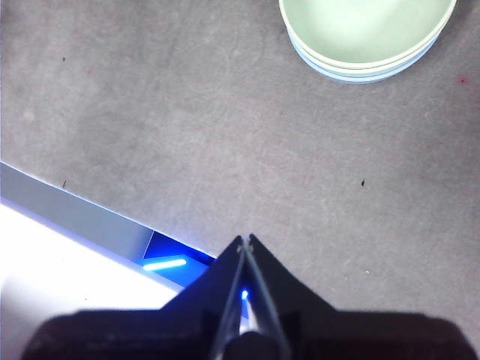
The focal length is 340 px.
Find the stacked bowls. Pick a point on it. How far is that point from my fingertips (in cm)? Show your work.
Where the fingertips would meet: pixel (245, 244), depth: about 13.4 cm
Stacked bowls: pixel (367, 34), depth: about 34.3 cm
Ahead = object depth - fingertip depth = 34.3 - 13.4 = 20.9 cm
Right of the fingertips: about 12.2 cm
Down from the fingertips: about -17.2 cm
Total distance = sqrt(ahead^2 + right^2 + down^2) = sqrt(20.9^2 + 12.2^2 + (-17.2)^2) = 29.7 cm
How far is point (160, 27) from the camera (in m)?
0.400
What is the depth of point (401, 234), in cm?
32.6
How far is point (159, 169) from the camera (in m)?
0.390
